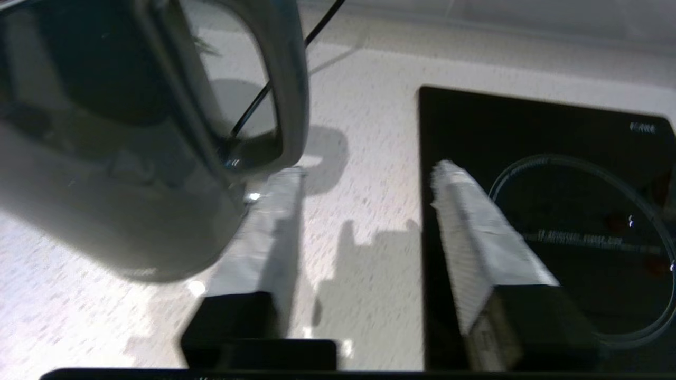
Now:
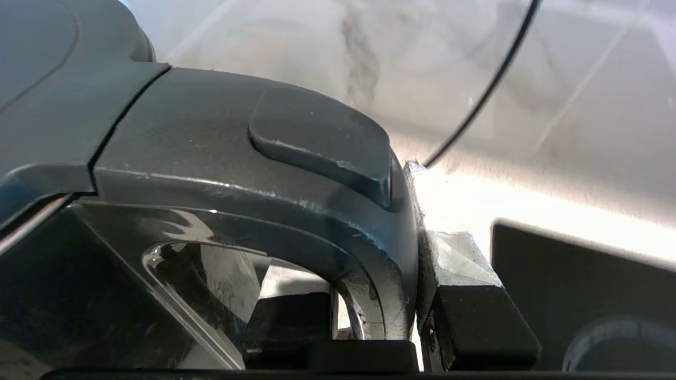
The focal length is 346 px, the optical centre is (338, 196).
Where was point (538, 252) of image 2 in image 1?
[461, 113]
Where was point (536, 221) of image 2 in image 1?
[459, 85]
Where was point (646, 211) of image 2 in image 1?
[557, 64]
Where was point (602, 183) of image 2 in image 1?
[518, 40]
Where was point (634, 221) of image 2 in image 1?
[547, 75]
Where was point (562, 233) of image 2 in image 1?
[483, 93]
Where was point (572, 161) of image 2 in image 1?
[488, 18]
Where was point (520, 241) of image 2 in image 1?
[445, 105]
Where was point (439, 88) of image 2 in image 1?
out of view
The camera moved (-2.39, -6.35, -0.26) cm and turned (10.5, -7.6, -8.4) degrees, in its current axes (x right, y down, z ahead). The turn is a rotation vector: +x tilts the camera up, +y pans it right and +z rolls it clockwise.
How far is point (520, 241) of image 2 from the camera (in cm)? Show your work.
Same point in image 1: (445, 105)
Lens distortion: small
Corrected for the turn = (445, 105) rotated by (-10.5, 7.6, 8.4) degrees = (502, 187)
Shift in y = 187 - 241 = -54 px
Pixels from centre = 187 - 196 = -9 px
Depth = (focal length * move down - pixels from centre * move ahead) / shift = (346 * (-6.35) - (-9) * (-0.26)) / (-54) = (-2197.1 - 2.34) / (-54) = -2199.44 / (-54) = 40.7 cm
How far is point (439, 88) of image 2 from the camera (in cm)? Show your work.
Same point in image 1: out of view, so can't triangulate
Depth ~ 37.8 cm
